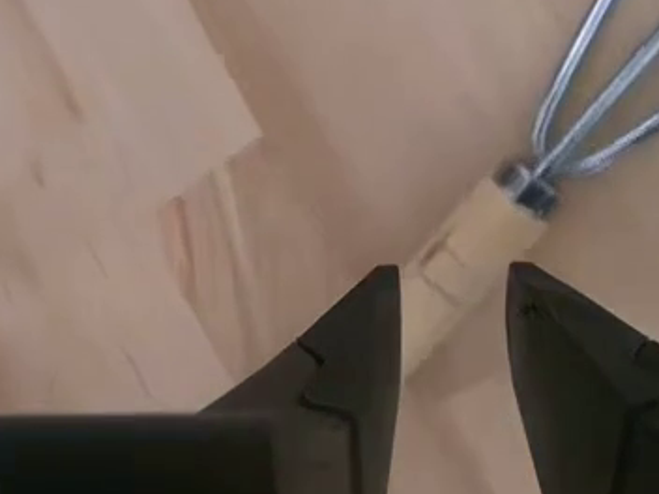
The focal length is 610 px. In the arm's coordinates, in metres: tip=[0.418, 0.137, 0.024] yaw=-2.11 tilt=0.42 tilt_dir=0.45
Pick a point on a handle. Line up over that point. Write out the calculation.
Handle: pixel (450, 266)
Going straight down, the gripper lands at: (478, 267)
Error right in the picture ≈ -0.007 m
Error up in the picture ≈ -0.001 m
Picture right, in the arm's axes = (cos(yaw), sin(yaw)) = (cos(-2.11), sin(-2.11)) = (-0.513, -0.858)
Picture up, in the arm's axes = (-sin(yaw), cos(yaw)) = (0.858, -0.513)
Move = error right * picture right + error up * picture up = -0.007 * (-0.513, -0.858) + (-0.001) * (0.858, -0.513) = (0.003, 0.007) m
Target = tip + move = (0.418, 0.137) + (0.003, 0.007) = (0.421, 0.144) m
Distance to move = sqrt(0.003^2 + 0.007^2) = 0.008 m
Lined up before the move (within 0.02 m)? 0.008 < 0.02, so yes
